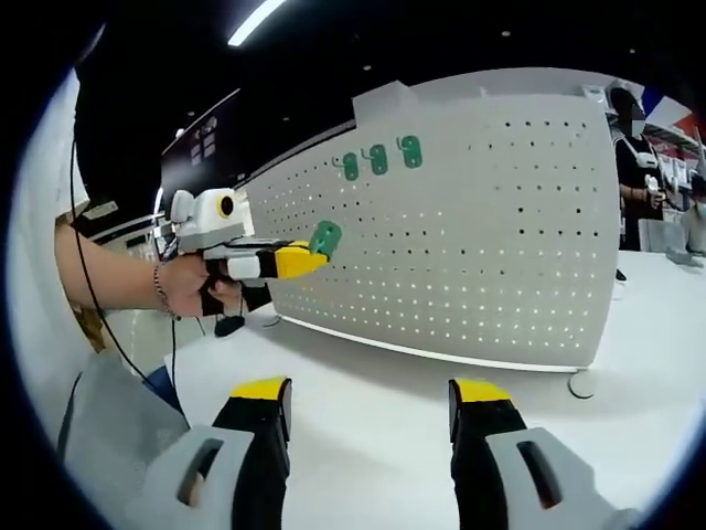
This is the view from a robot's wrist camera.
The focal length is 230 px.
From where the picture was taken, the mounted hooks at column 380, row 159 are about 30.4 centimetres away.
The white table at column 385, row 364 sits 36.8 centimetres from the camera.
Seen from the camera, of the spot at column 246, row 353 and the pegboard at column 496, row 232 the further one is the spot at column 246, row 353.
distance from the white table at column 385, row 364 to the pegboard at column 496, row 232 is roughly 26.7 centimetres
In the real scene, the spot at column 515, row 255 and the mounted hooks at column 380, row 159 are separated by 22.3 centimetres, point to point.
Of the spot at column 285, row 168 and the spot at column 515, row 201, the more distant from the viewpoint is the spot at column 285, row 168.
Along the depth axis, the spot at column 515, row 255 lies beyond the spot at column 501, row 421 by 18.6 centimetres.
